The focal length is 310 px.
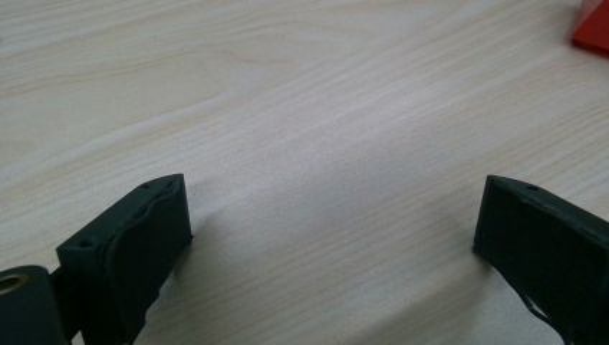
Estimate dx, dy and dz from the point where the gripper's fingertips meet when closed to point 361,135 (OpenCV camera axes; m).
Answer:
(0.012, -0.021, 0.003)

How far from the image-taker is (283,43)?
0.453 feet

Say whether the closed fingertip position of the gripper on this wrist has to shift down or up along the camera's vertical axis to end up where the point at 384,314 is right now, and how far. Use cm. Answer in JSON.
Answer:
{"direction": "down", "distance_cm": 3.3}

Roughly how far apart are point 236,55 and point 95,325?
0.363 feet

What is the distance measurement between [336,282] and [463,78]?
97 mm

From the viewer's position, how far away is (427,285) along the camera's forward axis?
3.66 inches

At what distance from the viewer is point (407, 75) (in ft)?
0.423

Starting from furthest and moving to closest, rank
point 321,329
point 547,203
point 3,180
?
1. point 3,180
2. point 321,329
3. point 547,203

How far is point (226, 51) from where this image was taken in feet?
0.447

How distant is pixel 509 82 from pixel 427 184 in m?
0.061

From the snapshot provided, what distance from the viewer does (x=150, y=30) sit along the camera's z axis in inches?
5.61

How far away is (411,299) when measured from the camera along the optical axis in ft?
0.300

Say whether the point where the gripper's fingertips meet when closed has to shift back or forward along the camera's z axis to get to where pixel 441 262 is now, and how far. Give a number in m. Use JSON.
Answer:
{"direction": "back", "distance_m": 0.018}

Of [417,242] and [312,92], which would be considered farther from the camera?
[312,92]

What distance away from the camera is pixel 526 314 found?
0.293ft

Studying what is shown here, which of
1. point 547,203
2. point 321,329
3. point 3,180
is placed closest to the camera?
point 547,203

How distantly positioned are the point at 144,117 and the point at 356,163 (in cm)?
8.4

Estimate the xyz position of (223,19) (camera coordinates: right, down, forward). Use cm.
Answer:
(-3.8, -7.2, 14.6)

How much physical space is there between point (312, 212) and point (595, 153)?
0.343ft

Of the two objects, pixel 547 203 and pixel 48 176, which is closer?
pixel 547 203

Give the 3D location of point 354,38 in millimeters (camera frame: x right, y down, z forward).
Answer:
(22, -60, 139)

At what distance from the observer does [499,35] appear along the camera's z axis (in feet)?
0.456

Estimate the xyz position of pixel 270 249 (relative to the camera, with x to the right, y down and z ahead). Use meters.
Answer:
(-0.011, 0.024, 0.098)

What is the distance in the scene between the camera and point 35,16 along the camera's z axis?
148mm

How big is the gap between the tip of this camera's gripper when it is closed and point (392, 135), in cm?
3.2

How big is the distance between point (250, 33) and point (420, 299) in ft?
0.414

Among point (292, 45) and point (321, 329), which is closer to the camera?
point (321, 329)
